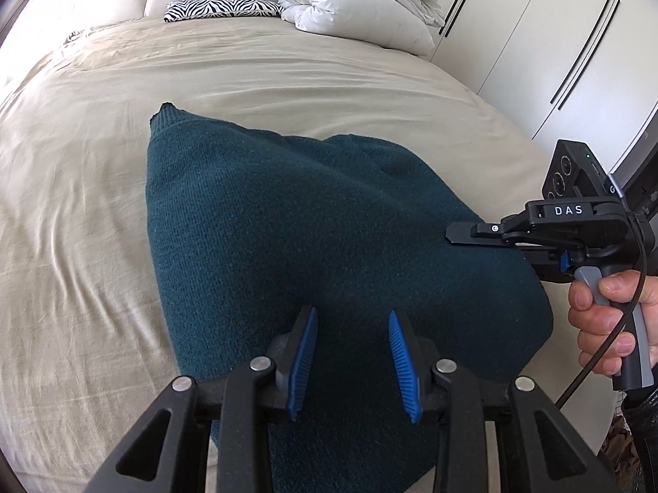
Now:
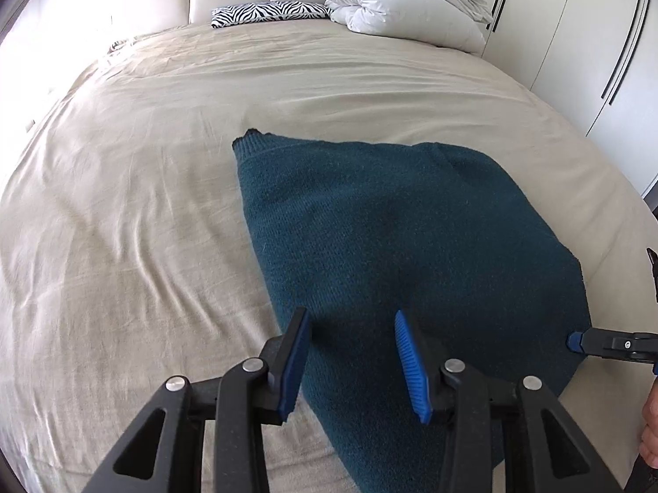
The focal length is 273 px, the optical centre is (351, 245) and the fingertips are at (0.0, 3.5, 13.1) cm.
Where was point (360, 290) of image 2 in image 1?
[242, 283]
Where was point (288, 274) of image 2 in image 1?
[173, 261]
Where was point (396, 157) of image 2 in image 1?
[305, 148]
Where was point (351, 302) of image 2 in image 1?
[232, 297]
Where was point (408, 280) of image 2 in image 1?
[296, 275]
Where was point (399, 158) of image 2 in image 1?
[308, 150]
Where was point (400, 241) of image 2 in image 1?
[295, 226]
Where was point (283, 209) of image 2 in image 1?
[177, 187]
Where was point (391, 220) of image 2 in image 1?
[290, 200]
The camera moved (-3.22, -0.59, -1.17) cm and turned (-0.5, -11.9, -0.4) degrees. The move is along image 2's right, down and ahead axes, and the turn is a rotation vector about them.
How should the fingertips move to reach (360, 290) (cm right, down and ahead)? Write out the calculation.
Match in image 1: (242, 283)
Lens distortion: too large to triangulate
Depth ≈ 13.6 cm
Right of the camera = (x - centre x) · depth / focal length = (360 - 351) · 13.6 / 273 = 0.4 cm
Down from the camera = (y - centre y) · depth / focal length = (290 - 245) · 13.6 / 273 = 2.2 cm
From the fingertips = (right, down, depth) - fingertips = (0.4, 2.2, 13.6) - (0.0, 3.5, 13.1) = (0.4, -1.3, 0.5) cm
Would closing now pinch that exact spot? maybe
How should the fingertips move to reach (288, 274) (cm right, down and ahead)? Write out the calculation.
Match in image 1: (173, 261)
Lens distortion: too large to triangulate
Depth ≈ 14.5 cm
Right of the camera = (x - centre x) · depth / focal length = (288 - 351) · 14.5 / 273 = -3.3 cm
Down from the camera = (y - centre y) · depth / focal length = (274 - 245) · 14.5 / 273 = 1.5 cm
From the fingertips = (right, down, depth) - fingertips = (-3.3, 1.5, 14.5) - (0.0, 3.5, 13.1) = (-3.3, -2.0, 1.4) cm
Would closing now pinch that exact spot? no
